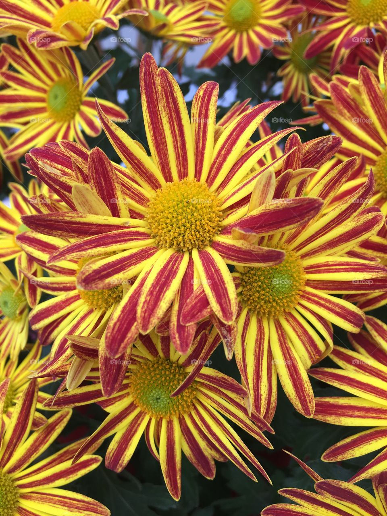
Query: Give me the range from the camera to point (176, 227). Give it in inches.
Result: Roughly 7.1 inches.
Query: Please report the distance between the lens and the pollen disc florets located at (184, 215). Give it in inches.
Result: Roughly 7.2 inches.
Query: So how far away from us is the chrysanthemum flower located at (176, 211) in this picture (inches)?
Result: Roughly 7.2 inches.
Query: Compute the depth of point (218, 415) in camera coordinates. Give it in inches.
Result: Roughly 7.7 inches.
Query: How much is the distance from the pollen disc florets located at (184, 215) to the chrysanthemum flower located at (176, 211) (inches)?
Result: Roughly 0.1 inches.
